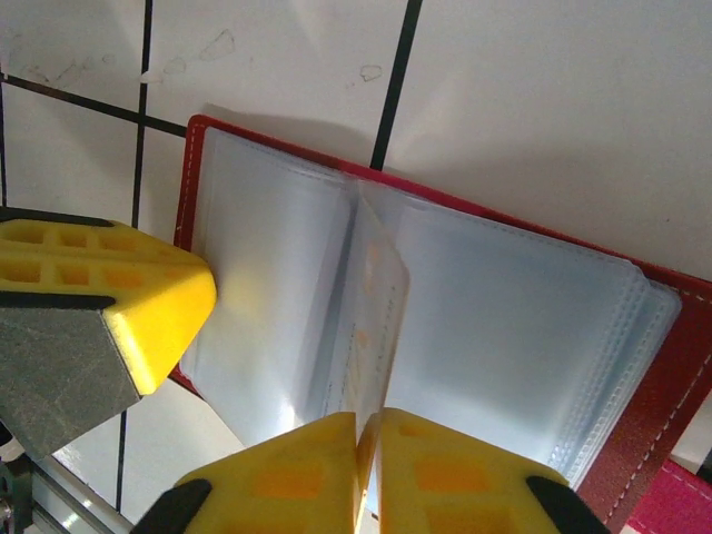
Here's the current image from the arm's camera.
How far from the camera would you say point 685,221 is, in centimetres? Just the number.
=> 9
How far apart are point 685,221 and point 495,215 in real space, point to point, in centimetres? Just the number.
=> 4
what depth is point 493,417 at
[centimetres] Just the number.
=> 11
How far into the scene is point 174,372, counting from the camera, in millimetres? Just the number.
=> 183
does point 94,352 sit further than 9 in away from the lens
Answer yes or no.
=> no
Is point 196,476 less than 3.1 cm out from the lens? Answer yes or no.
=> no
